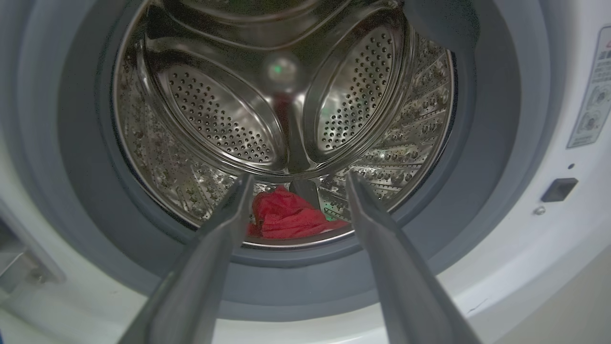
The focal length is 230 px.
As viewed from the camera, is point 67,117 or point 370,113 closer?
point 67,117

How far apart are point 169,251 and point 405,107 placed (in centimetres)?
47.7

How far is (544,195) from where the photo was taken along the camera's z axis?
0.183 metres

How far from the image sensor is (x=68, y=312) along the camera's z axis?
0.664 ft

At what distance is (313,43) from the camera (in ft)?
1.497

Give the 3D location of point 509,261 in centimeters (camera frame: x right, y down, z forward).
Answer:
(20.7, 9.6, 22.8)

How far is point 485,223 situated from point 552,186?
0.193 ft

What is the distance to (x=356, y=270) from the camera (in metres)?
0.259

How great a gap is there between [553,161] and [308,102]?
42.0cm

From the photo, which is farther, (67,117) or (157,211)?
(157,211)

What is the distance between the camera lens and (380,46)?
482mm

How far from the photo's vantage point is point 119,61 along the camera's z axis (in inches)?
6.96

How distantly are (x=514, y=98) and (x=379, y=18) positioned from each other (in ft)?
1.307

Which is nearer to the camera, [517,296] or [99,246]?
[99,246]

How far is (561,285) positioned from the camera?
24.4cm

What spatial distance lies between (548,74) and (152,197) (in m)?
0.327

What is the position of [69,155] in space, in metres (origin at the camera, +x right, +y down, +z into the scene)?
(-0.142, -0.006, 0.137)

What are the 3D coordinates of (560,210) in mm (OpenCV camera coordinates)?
(223, 39, 193)

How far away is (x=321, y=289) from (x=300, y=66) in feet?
1.326

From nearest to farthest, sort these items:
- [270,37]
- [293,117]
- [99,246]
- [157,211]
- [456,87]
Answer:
1. [99,246]
2. [456,87]
3. [157,211]
4. [270,37]
5. [293,117]

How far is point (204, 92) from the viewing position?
1.613 feet

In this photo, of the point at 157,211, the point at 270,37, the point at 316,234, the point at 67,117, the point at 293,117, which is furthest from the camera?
the point at 293,117

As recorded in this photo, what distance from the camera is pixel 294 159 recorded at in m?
0.600
